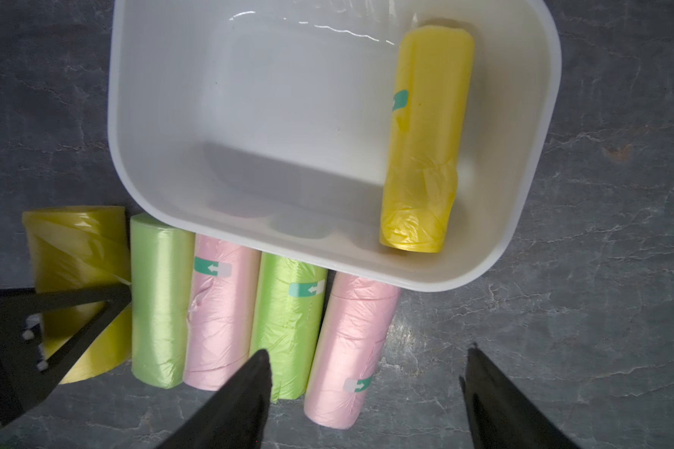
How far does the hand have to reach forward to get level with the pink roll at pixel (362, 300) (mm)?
78

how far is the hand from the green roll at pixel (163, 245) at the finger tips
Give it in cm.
17.4

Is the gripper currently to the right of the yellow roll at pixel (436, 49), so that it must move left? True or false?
false

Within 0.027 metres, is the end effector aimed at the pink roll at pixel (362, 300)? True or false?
false

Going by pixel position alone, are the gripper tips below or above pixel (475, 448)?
above

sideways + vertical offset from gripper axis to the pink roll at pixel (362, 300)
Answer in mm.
2 left / 40 down

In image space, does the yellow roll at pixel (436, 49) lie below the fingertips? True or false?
false

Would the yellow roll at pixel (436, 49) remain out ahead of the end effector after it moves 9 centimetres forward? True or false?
true

